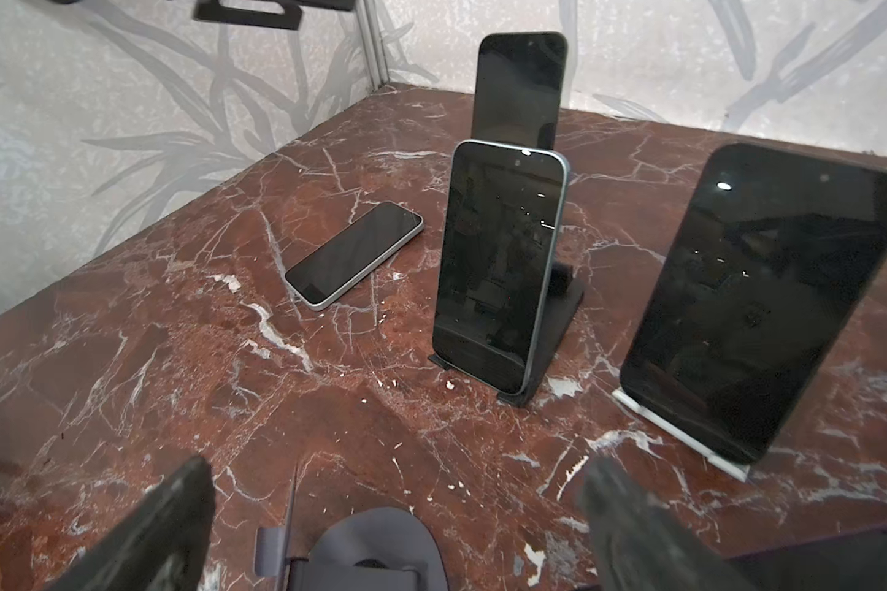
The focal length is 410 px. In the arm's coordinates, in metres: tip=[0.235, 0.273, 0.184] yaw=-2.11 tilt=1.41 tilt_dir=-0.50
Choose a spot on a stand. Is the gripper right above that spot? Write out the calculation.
Stand: at (564, 288)
Going straight down, the gripper lands: below the picture
Gap right in the picture ≈ 0.112 m
Gap up in the picture ≈ 0.201 m
Picture right, in the arm's axes = (cos(yaw), sin(yaw)) = (cos(-2.11), sin(-2.11)) = (-0.513, -0.858)
Picture up, in the arm's axes = (-sin(yaw), cos(yaw)) = (0.858, -0.513)
Move = gap right × picture right + gap up × picture up = 0.112 × (-0.513, -0.858) + 0.201 × (0.858, -0.513) = (0.115, -0.199) m
New position = tip + move = (0.235, 0.273) + (0.115, -0.199) = (0.350, 0.074) m
Length of the move = √(0.115² + (-0.199)²) = 0.230 m
Lined up (within 0.02 m)? 0.230 ≥ 0.02, so no
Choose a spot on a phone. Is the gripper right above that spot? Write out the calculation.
Phone: at (794, 222)
Going straight down, the gripper lands: below the picture
Gap right in the picture ≈ 0.179 m
Gap up in the picture ≈ 0.107 m
Picture right, in the arm's axes = (cos(yaw), sin(yaw)) = (cos(-2.11), sin(-2.11)) = (-0.513, -0.858)
Picture up, in the arm's axes = (-sin(yaw), cos(yaw)) = (0.858, -0.513)
Move = gap right × picture right + gap up × picture up = 0.179 × (-0.513, -0.858) + 0.107 × (0.858, -0.513) = (0.000, -0.208) m
New position = tip + move = (0.235, 0.273) + (0.000, -0.208) = (0.235, 0.065) m
Length of the move = √(0.000² + (-0.208)²) = 0.208 m
Lined up (within 0.02 m)? 0.208 ≥ 0.02, so no
